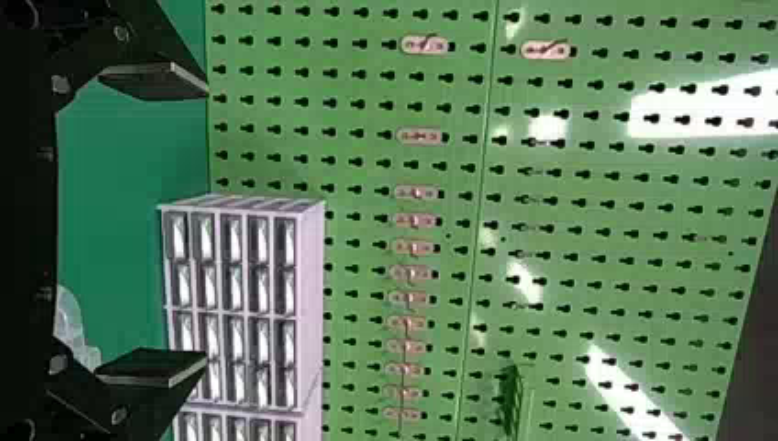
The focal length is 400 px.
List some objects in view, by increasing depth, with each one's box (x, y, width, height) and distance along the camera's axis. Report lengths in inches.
- clear plastic bag: [55, 287, 46, 84], 11.5 in
- green metal rack: [459, 0, 319, 441], 26.7 in
- green metal rack: [207, 0, 287, 439], 27.3 in
- green pegboard: [207, 0, 571, 441], 27.8 in

